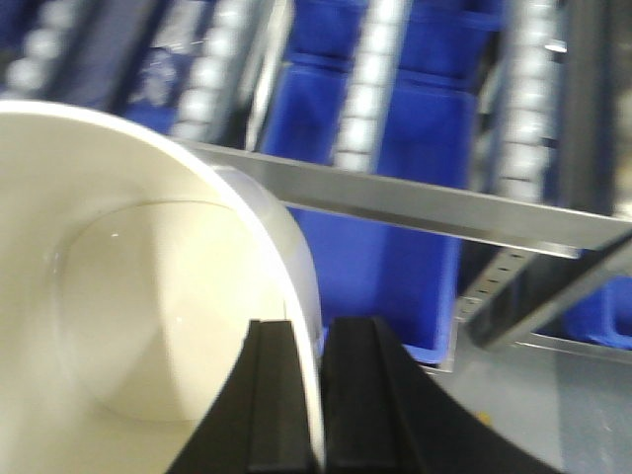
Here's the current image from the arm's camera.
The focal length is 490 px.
> The surface at 412,436 is how far from the camera (cm)?
From where the picture was taken, the surface at 412,436 is about 7.1 cm away.
> The surface at 111,105 is how far from the camera (cm)?
From where the picture was taken, the surface at 111,105 is about 43.0 cm away.
> The surface at 242,187 is how far from the camera (cm)?
From where the picture was taken, the surface at 242,187 is about 11.7 cm away.
> The surface at 264,420 is how far from the camera (cm)?
From where the picture was taken, the surface at 264,420 is about 7.9 cm away.
> The surface at 562,412 is how far from the camera (cm)?
From where the picture was taken, the surface at 562,412 is about 106.5 cm away.
> The surface at 564,382 is how far from the camera (cm)?
From where the picture was taken, the surface at 564,382 is about 109.2 cm away.
> How far does the surface at 549,80 lie from the point of view of this shot (cm)?
The z-distance from the camera to the surface at 549,80 is 46.5 cm.
> How far apart are the surface at 111,105 and the surface at 412,436 in real space, point to point (cm)?
The estimated distance from the surface at 412,436 to the surface at 111,105 is 42.8 cm.
